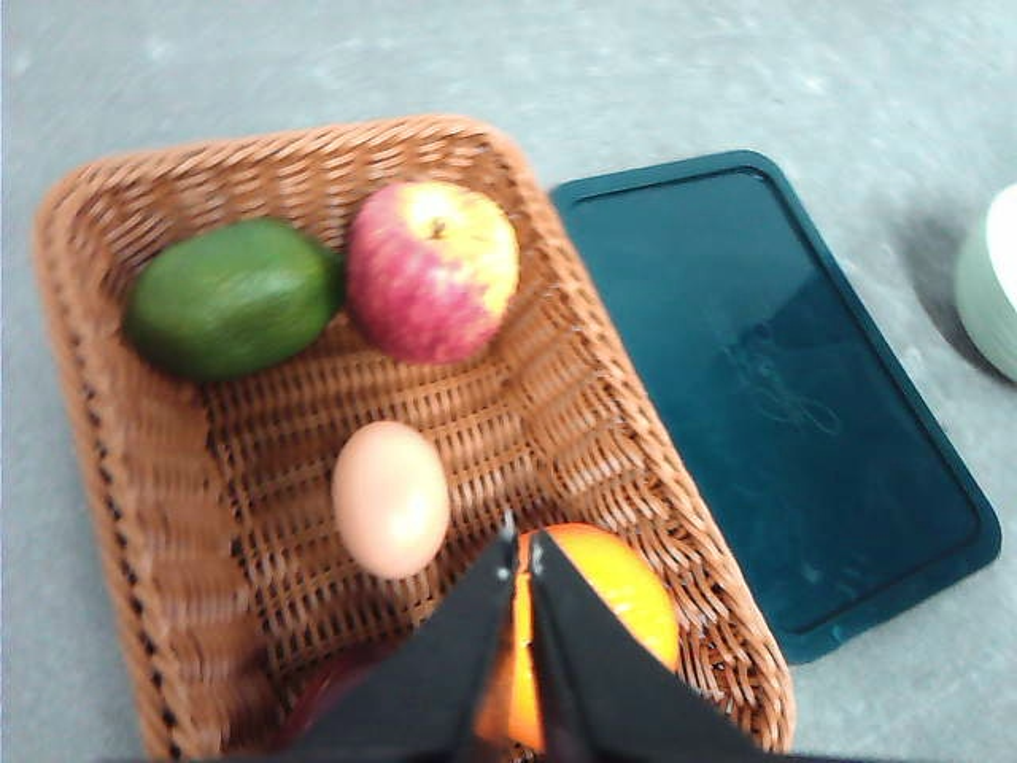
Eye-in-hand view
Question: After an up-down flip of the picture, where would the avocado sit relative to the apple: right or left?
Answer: Left

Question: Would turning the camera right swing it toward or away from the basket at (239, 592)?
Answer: Away from

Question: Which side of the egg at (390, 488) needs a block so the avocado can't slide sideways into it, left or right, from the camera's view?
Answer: Left

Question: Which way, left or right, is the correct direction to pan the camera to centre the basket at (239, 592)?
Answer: Left

